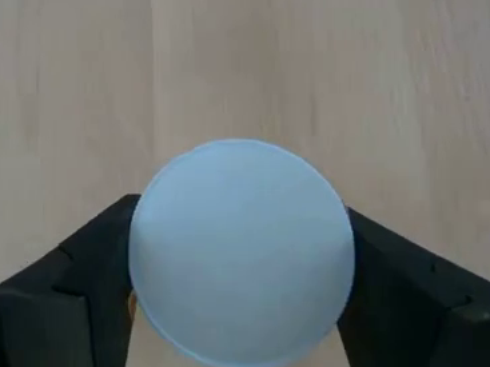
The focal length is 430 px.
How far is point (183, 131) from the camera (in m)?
0.16
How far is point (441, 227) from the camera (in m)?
0.14
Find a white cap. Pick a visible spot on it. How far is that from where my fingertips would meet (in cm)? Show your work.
Where the fingertips would meet: pixel (238, 220), depth ≈ 11.0 cm
White cap: pixel (243, 248), depth ≈ 8.5 cm
Ahead = object depth − fingertip depth = 8.5 − 11.0 = -2.5 cm
Right of the fingertips ≈ -0.1 cm
Down from the fingertips ≈ 0.1 cm
Straight-line distance = √(ahead² + right² + down²) = √((-2.5)² + (-0.1)² + 0.1²) = 2.5 cm
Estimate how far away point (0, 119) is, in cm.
16.9
